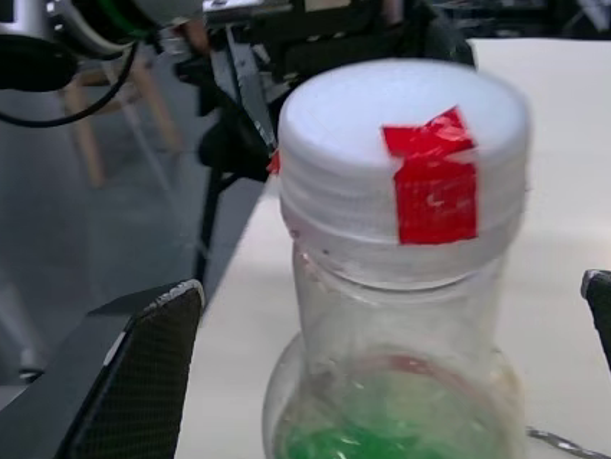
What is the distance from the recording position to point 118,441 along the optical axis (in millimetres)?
67

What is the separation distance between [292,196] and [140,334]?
30 mm

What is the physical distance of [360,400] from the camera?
0.121m

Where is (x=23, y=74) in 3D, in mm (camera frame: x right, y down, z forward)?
(-179, -98, 372)

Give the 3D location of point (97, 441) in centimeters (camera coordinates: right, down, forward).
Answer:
(-2.3, 2.3, 6.2)

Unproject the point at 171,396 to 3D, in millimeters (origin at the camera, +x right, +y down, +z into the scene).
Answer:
(-20, 25, 85)

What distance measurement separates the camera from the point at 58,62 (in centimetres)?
36.8

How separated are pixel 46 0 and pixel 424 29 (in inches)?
9.67

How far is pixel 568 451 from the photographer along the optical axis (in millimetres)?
240

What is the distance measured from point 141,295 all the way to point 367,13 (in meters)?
0.184

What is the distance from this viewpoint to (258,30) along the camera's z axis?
0.239 metres

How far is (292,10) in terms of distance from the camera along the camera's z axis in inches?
9.17

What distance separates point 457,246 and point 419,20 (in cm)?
18.3

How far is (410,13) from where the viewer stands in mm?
242

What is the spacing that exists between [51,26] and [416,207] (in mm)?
352

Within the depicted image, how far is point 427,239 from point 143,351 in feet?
0.137

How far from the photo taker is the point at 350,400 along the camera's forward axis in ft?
0.400

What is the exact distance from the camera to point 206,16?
0.810ft
